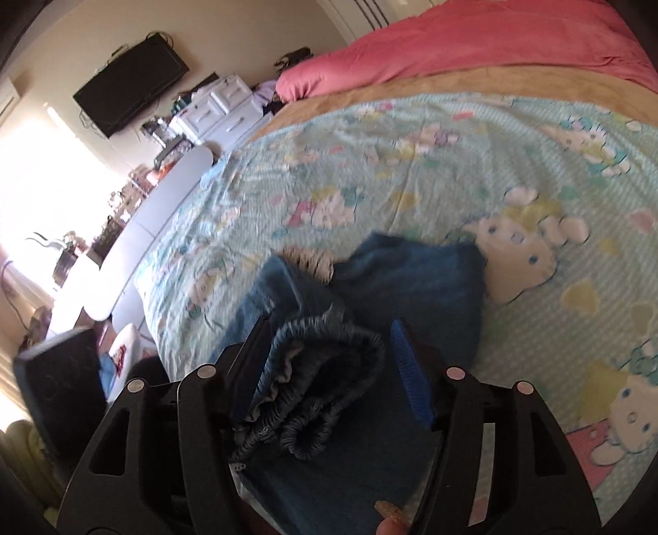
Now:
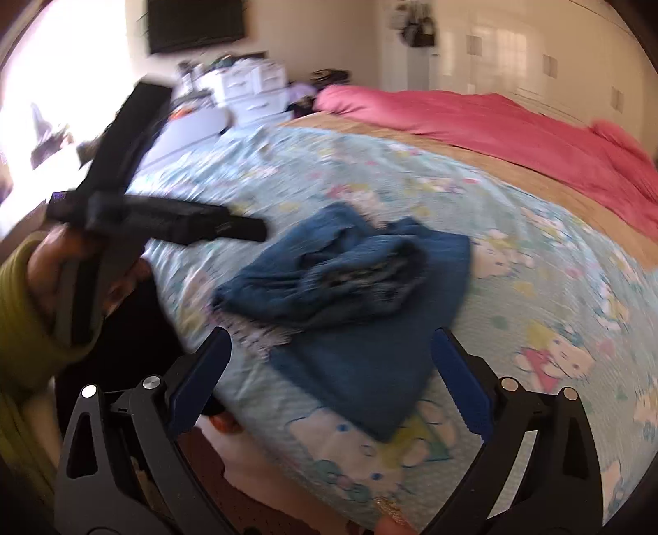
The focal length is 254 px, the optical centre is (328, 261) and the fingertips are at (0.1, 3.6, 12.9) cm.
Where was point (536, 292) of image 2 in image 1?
[597, 296]
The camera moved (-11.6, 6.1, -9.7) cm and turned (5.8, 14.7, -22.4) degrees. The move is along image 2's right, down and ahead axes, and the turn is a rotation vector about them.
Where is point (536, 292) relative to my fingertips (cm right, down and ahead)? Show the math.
In image 1: (597, 296)
Lens distortion: too large to triangulate
Depth by eye ≈ 22.3 cm
Right of the camera ≈ 24.4 cm
Down from the camera ≈ 3.6 cm
From the fingertips = (right, down, depth) - fingertips = (24.4, 3.6, 22.3) - (0.1, 3.6, 12.9) = (24.3, 0.0, 9.4) cm
Would closing now pinch that exact spot? no
